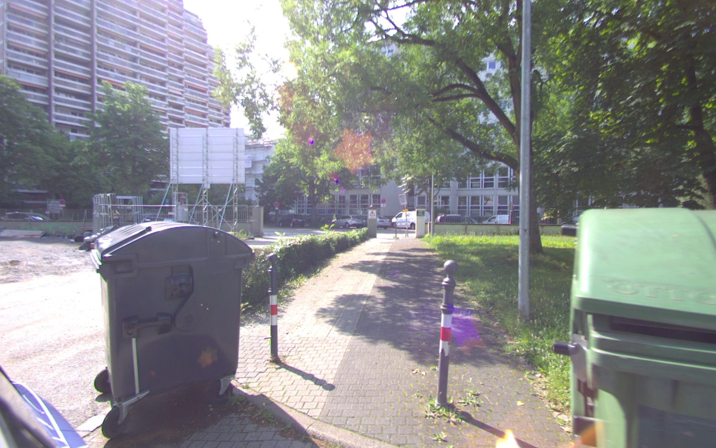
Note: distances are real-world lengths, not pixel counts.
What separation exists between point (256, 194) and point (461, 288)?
56875 mm

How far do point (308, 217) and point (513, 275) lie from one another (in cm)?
4991

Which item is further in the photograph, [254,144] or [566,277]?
[254,144]

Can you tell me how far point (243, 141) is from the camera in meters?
24.3

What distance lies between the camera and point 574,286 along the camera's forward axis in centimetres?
829

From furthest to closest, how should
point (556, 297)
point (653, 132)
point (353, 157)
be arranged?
point (653, 132), point (353, 157), point (556, 297)

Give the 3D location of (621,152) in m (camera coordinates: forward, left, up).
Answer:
(12.91, -8.70, 2.31)

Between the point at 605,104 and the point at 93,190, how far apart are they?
60434mm

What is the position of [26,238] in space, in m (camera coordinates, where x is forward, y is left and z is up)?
(25.90, 21.78, -0.95)

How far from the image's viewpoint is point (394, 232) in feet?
142

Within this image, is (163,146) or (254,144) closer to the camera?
(254,144)

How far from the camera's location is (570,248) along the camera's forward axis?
10108 millimetres

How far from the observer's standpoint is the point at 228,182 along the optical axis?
24.8m

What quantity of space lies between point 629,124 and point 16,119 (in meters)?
41.3

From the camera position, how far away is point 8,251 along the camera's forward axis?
715 inches

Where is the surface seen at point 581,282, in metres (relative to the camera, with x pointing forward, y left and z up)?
(8.90, -5.08, -1.28)

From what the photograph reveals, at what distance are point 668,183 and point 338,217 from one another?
50099mm

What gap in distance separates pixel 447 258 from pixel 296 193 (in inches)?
1165

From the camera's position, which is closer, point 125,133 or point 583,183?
point 583,183

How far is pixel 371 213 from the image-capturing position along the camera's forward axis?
58.8 metres

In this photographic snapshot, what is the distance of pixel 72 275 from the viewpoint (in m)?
11.6

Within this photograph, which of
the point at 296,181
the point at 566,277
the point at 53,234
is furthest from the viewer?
the point at 296,181

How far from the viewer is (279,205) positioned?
4819 centimetres
